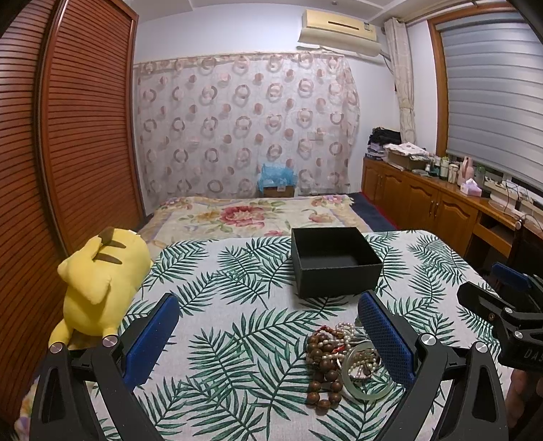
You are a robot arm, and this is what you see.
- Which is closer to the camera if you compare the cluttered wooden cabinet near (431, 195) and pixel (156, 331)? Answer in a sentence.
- The nearer one is pixel (156, 331).
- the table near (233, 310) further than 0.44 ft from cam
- Yes.
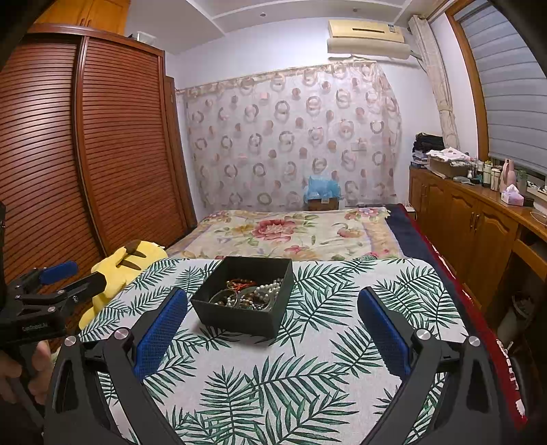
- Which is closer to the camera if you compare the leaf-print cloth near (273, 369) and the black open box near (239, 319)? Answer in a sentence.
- The nearer one is the leaf-print cloth.
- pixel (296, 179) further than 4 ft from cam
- Yes.
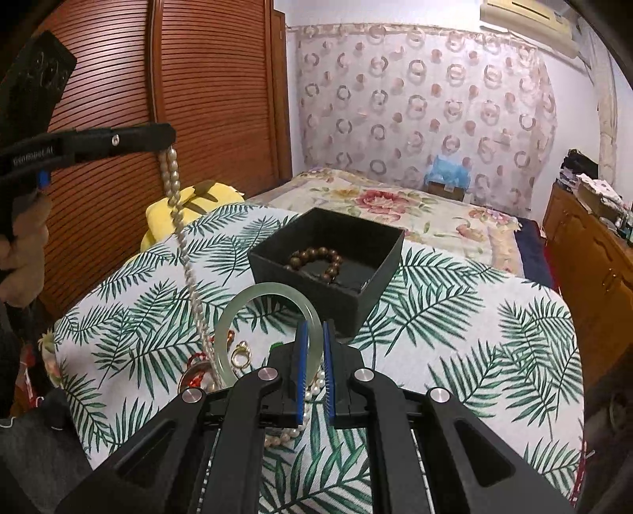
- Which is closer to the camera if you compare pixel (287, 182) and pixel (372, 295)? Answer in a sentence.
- The nearer one is pixel (372, 295).
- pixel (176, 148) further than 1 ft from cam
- Yes.
